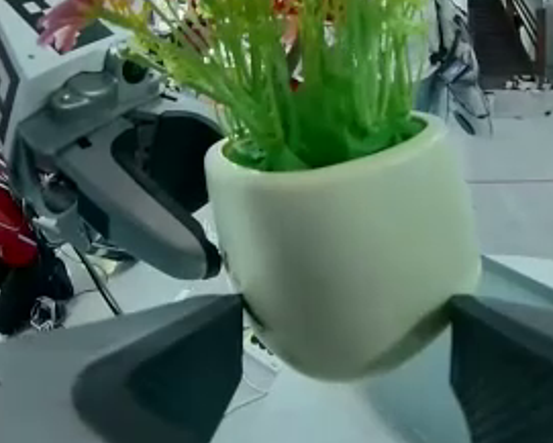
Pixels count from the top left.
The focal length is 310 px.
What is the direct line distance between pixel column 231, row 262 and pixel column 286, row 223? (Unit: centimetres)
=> About 3.2 centimetres.
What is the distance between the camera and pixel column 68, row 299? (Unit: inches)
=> About 58.5 inches.
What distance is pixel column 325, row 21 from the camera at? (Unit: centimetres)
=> About 6.4 centimetres.
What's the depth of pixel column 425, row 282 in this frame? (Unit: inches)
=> About 3.2 inches.
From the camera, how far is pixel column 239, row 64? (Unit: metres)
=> About 0.074 metres.
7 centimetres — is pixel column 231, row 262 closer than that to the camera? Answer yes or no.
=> No.
